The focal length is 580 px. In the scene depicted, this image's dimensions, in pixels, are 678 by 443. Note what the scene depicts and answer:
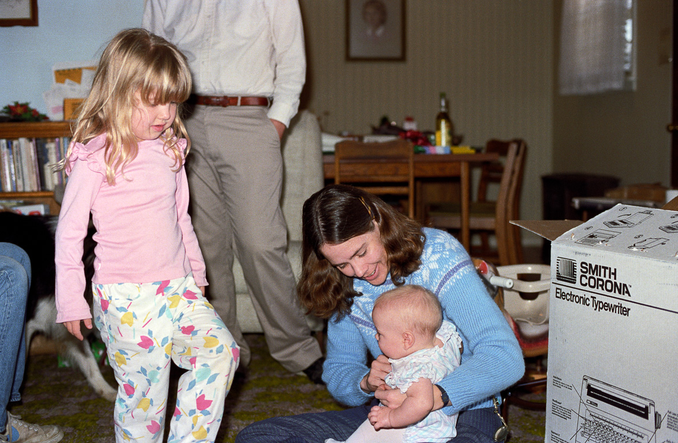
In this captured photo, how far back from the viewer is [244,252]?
1926mm

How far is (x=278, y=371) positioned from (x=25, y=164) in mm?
1476

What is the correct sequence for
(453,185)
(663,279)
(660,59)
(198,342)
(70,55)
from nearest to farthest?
(663,279)
(198,342)
(70,55)
(660,59)
(453,185)

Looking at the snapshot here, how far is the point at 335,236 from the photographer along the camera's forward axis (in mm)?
1177

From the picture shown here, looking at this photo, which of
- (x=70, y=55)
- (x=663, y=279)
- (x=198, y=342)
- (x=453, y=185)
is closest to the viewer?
(x=663, y=279)

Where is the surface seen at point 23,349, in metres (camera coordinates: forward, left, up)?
(1.62, 0.87, -0.36)

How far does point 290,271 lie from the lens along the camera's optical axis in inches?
77.8

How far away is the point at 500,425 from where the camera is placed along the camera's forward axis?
1.24 meters

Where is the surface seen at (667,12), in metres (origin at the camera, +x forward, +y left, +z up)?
(3.59, -2.02, 1.29)

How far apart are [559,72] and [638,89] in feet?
3.40

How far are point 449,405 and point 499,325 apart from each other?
19 cm

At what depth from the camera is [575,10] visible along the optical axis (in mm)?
4555

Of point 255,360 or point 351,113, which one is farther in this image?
point 351,113

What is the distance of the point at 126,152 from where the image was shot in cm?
126

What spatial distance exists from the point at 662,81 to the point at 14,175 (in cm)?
371

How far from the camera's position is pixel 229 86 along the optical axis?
189cm

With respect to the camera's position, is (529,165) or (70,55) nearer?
(70,55)

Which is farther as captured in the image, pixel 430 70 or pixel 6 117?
pixel 430 70

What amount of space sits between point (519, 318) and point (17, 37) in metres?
2.54

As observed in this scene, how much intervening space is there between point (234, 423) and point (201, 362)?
591 millimetres

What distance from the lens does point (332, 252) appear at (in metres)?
1.19

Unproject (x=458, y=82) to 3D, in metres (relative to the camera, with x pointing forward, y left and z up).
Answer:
(5.34, -1.09, 1.28)

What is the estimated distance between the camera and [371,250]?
47.3 inches
